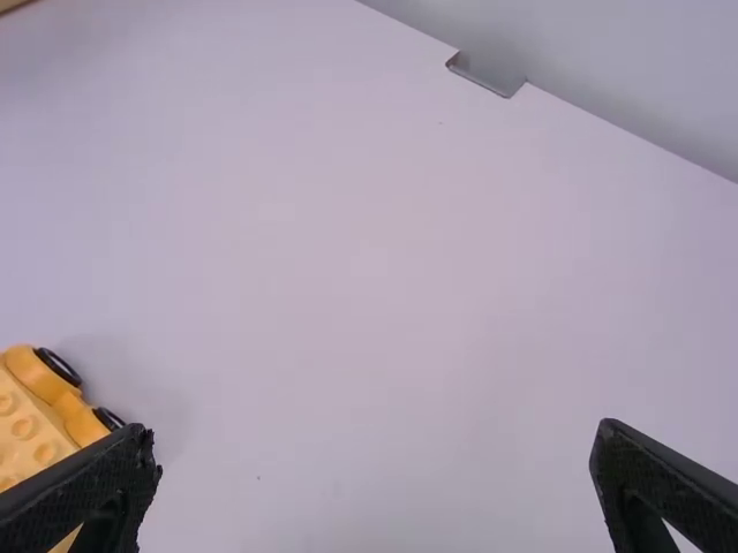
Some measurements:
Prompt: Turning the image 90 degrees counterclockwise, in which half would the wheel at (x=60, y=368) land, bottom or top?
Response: bottom

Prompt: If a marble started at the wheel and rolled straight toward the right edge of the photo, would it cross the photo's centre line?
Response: yes

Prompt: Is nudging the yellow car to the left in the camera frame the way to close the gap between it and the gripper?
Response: no

